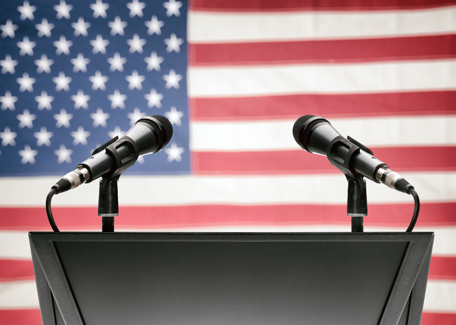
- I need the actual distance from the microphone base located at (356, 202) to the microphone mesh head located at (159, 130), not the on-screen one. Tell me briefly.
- It comes to 34.9 cm.
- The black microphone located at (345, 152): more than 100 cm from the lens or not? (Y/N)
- N
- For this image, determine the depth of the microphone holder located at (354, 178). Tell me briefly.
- About 59.5 cm.
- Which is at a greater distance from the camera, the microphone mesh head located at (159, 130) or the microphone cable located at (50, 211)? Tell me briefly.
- It would be the microphone mesh head.
